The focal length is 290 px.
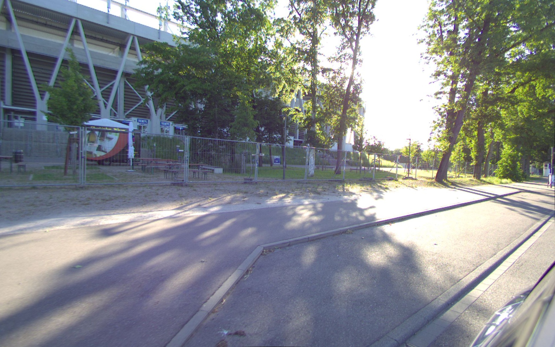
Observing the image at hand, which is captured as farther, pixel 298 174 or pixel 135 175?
pixel 298 174

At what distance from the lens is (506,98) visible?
25.2m

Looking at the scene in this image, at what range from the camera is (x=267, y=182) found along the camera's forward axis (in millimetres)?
14610

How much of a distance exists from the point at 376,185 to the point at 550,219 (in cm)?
766

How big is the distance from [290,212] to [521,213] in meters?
8.35

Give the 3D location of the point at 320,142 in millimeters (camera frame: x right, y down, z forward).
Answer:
(3379, -1924, 20792)

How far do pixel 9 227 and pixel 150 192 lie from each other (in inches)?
174

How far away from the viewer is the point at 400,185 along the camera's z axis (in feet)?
55.4

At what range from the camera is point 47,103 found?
12798mm

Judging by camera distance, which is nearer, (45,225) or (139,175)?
(45,225)

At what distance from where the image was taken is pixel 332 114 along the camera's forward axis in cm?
2644

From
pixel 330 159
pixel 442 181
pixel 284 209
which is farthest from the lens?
pixel 330 159

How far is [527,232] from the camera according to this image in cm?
699

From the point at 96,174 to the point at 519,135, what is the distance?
44082mm

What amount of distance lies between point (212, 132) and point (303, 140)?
31.2ft

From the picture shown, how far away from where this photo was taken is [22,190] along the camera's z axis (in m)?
8.49

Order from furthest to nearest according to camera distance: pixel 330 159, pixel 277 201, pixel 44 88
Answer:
1. pixel 330 159
2. pixel 44 88
3. pixel 277 201

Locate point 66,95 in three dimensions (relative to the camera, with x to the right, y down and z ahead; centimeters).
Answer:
(-937, -327, 1300)

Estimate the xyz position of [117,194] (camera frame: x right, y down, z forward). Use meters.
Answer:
(-4.59, 0.69, 8.41)

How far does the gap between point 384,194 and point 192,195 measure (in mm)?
8009

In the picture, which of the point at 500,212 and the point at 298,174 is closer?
the point at 500,212

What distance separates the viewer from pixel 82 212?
243 inches

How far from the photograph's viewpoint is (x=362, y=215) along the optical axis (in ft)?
24.0
